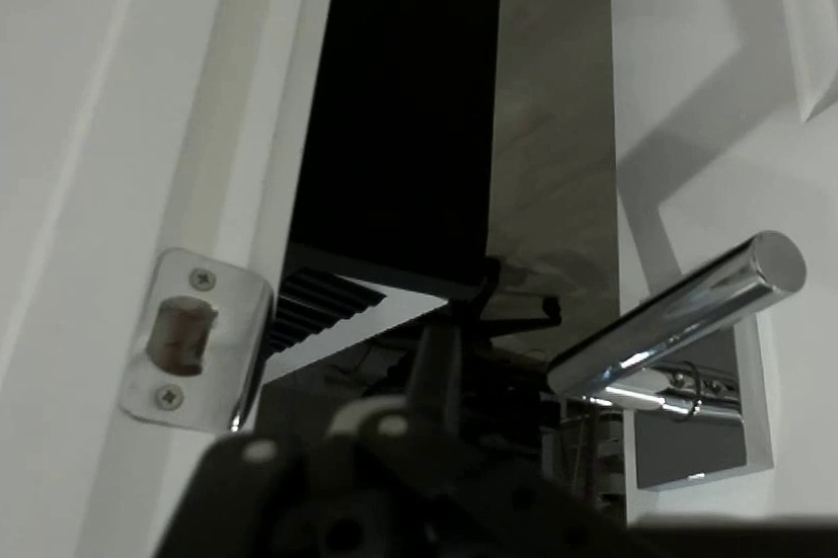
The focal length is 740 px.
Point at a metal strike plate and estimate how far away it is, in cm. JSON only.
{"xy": [191, 370], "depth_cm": 24.5}
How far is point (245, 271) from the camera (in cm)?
26.8
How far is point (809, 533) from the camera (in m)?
0.095
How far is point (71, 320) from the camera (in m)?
0.220
